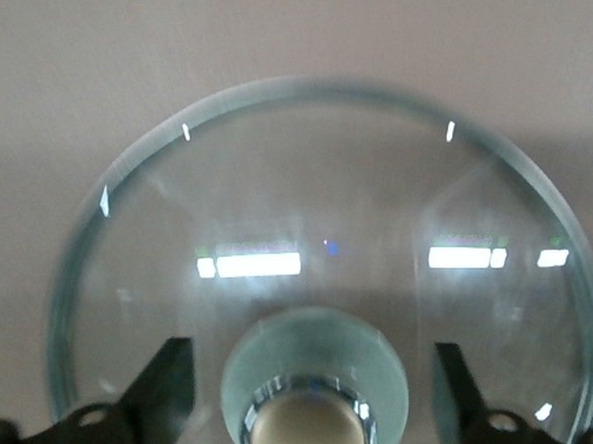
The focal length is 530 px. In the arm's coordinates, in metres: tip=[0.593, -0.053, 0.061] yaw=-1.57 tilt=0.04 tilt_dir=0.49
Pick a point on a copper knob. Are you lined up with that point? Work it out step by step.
Copper knob: at (310, 435)
Going straight down, the gripper lands at: (312, 380)
Offset right in the picture ≈ 0.000 m
Offset up in the picture ≈ -0.012 m
Picture right, in the arm's axes = (cos(yaw), sin(yaw)) = (cos(-1.57), sin(-1.57)) = (0.001, -1.000)
Picture up, in the arm's axes = (-sin(yaw), cos(yaw)) = (1.000, 0.001)
Move = offset right · picture right + offset up · picture up = 0.000 · (0.001, -1.000) + (-0.012) · (1.000, 0.001) = (-0.012, 0.000) m
New position = tip + move = (0.593, -0.053) + (-0.012, 0.000) = (0.581, -0.053) m
Distance to move = √((-0.012)² + 0.000²) = 0.012 m
Lined up (within 0.02 m)? 0.012 < 0.02, so yes
